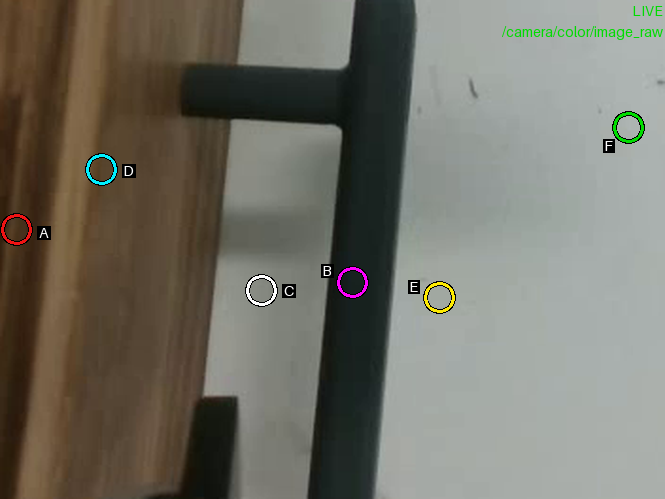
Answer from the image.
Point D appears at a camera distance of 23 cm.
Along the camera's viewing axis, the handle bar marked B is 26 cm out.
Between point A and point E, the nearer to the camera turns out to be point A.
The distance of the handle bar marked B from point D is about 7 cm.
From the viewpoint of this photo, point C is 34 cm away.
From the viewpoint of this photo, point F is 33 cm away.
